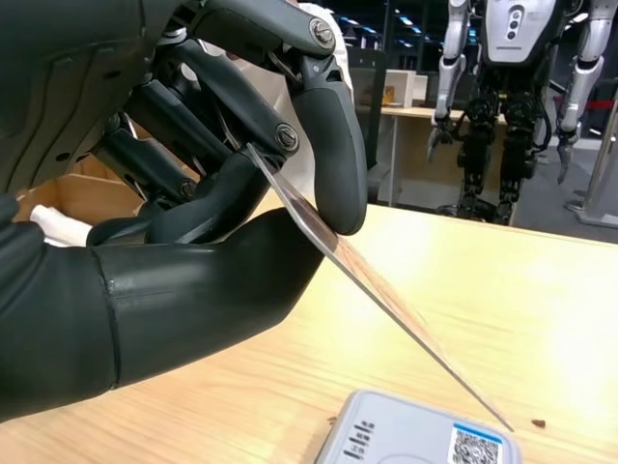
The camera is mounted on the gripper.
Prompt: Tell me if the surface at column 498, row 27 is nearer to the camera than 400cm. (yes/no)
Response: yes

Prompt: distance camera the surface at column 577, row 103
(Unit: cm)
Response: Roughly 170.5cm from the viewpoint.

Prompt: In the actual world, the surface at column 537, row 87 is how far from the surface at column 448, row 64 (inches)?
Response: That's roughly 15.8in.

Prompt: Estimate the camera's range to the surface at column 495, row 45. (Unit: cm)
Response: Looks like 174.0cm.

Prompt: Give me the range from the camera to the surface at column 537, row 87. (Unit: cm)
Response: It's 179.1cm away.

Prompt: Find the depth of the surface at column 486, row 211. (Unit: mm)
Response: I'd estimate 2171mm.

